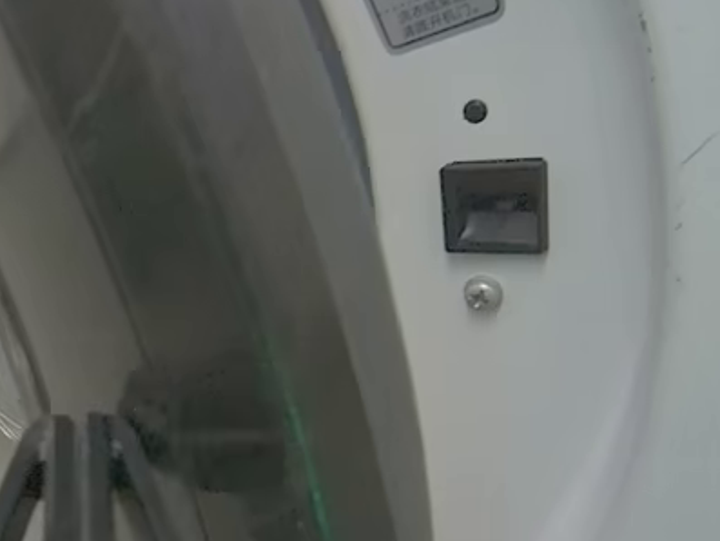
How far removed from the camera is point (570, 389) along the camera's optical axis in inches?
8.96

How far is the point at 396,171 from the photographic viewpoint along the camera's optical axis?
219mm

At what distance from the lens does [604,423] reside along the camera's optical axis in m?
0.23

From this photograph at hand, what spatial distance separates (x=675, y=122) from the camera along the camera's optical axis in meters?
0.19

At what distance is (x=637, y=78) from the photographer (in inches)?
7.52

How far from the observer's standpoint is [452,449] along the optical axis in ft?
0.81

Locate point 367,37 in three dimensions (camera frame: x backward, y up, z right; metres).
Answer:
(-0.208, 0.051, 0.001)

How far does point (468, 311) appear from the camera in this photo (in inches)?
8.97

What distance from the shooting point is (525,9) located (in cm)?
19.6

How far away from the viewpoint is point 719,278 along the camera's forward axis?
19.5cm
